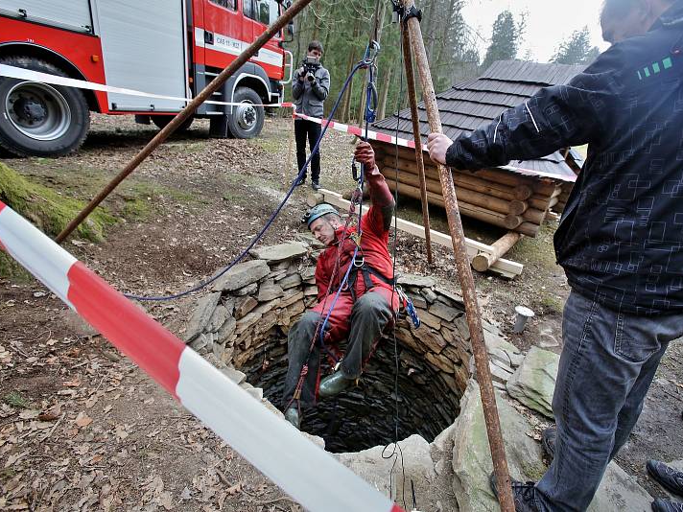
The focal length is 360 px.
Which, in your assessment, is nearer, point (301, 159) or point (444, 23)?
point (301, 159)

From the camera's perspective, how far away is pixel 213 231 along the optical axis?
13.6ft

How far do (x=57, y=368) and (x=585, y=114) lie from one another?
2856mm

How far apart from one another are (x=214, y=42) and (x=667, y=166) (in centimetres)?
737

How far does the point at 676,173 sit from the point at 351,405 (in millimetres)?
4465

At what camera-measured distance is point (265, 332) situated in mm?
4100

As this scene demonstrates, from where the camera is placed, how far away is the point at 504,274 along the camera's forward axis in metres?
4.22

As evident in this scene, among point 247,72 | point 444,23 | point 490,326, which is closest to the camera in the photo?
point 490,326

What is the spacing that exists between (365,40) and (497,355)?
1270cm

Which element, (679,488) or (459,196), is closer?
(679,488)

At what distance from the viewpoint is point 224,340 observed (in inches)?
131

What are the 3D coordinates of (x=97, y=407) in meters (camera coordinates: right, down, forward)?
(-1.33, 0.83, 2.03)

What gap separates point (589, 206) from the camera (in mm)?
1181

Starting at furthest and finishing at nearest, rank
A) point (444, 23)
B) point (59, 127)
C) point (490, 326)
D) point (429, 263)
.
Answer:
point (444, 23)
point (59, 127)
point (429, 263)
point (490, 326)

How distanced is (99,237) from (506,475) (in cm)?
351

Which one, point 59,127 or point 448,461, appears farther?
point 59,127

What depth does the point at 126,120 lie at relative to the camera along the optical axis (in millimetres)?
9120

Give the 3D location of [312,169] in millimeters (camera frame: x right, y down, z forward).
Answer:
(-450, -1368, 5711)

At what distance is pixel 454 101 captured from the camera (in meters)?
5.95

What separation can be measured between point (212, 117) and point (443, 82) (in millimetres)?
13337

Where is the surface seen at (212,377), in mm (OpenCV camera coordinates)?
(-308, 291, 879)

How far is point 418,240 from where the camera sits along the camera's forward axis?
478 centimetres

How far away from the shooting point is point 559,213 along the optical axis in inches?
268
